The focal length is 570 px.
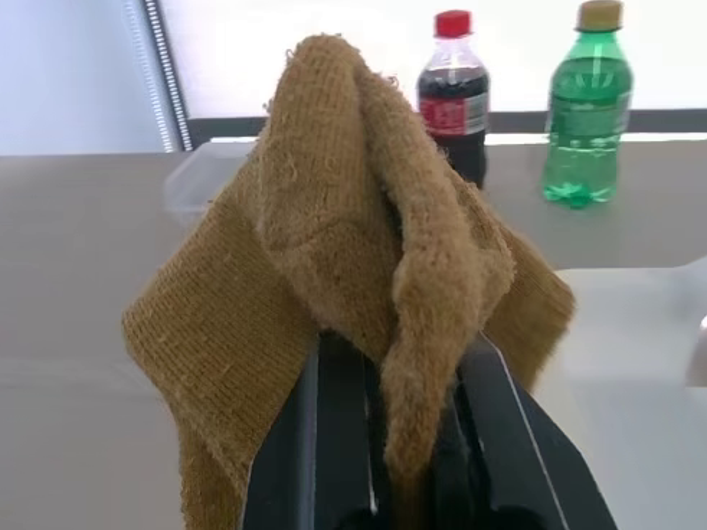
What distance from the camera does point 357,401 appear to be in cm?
6.5

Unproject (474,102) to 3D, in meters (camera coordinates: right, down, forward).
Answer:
(0.098, -0.132, 0.470)

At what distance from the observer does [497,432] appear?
6.2 cm

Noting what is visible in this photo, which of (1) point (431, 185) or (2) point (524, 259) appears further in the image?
(2) point (524, 259)

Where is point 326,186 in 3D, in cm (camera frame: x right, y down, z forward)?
(-0.4, -1.0, 7.5)

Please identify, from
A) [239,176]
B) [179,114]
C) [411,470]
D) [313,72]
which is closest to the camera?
[411,470]

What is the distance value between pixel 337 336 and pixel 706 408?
0.772 feet

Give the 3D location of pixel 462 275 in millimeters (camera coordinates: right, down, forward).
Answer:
(12, 1, 64)

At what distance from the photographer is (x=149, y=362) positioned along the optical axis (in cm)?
9.8

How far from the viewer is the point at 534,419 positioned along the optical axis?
0.211 feet

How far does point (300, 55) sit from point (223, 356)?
0.162 ft

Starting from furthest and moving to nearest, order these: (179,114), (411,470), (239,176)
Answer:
(179,114)
(239,176)
(411,470)

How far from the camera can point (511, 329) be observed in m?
0.107

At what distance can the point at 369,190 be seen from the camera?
7.7 centimetres

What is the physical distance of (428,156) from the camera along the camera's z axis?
3.04 inches

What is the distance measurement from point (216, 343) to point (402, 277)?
1.69 inches

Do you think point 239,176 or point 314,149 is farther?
point 239,176

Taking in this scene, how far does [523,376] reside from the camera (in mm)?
110

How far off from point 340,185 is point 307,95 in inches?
0.57

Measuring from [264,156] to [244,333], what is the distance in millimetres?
31

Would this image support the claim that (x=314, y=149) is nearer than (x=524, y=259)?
Yes

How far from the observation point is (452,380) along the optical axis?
0.069 metres

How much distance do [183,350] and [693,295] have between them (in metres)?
0.224
